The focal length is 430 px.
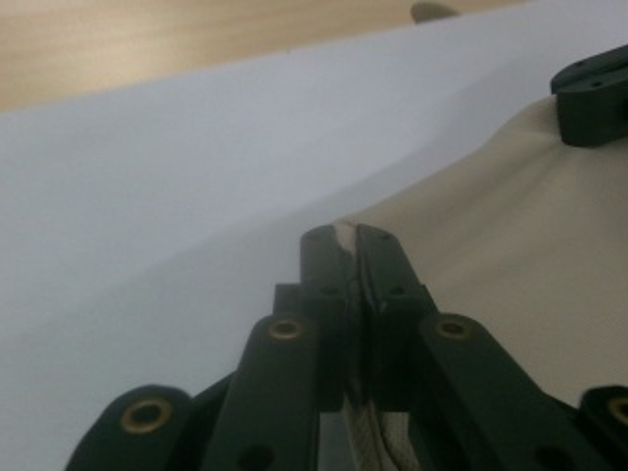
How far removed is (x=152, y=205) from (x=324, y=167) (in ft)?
0.21

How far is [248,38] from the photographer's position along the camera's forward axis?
22.9 cm

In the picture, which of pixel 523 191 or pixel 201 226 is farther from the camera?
pixel 523 191

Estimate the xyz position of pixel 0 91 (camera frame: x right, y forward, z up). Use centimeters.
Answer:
(-12.7, 16.9, 5.9)

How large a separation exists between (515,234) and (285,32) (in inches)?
6.59

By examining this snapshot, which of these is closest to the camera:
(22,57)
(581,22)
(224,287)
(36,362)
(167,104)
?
(36,362)

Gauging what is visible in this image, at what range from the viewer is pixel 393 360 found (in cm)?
7.7

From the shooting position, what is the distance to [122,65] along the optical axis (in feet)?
0.64

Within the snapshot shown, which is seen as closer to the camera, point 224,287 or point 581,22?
point 224,287

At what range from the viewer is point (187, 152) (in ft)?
0.49

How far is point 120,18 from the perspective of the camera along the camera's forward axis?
0.688 feet

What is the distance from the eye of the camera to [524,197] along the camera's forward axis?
16.8 centimetres

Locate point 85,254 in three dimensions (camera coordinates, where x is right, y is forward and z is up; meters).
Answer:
(-0.065, 0.120, -0.005)

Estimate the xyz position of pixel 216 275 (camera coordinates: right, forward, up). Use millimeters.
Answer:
(-29, 127, -12)

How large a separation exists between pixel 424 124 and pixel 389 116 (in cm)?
1.7

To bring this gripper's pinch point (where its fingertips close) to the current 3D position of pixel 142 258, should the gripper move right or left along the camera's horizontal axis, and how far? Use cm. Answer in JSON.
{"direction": "left", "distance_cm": 5.7}

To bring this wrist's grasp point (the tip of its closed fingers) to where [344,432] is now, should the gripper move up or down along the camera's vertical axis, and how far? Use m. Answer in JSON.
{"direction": "down", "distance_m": 0.035}

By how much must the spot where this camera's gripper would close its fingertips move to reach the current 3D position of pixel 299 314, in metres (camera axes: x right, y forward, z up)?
(-0.010, -0.038, -0.007)

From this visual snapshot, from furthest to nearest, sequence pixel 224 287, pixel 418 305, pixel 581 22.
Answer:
pixel 581 22, pixel 224 287, pixel 418 305

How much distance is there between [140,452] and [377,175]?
13.5 centimetres

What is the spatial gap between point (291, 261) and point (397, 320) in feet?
0.21

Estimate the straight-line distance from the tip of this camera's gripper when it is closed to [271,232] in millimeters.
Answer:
35

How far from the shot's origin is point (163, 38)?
211mm

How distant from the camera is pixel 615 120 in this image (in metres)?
0.16

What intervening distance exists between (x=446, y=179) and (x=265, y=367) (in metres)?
0.12

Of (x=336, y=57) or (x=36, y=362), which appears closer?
(x=36, y=362)

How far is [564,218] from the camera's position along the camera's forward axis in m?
0.17
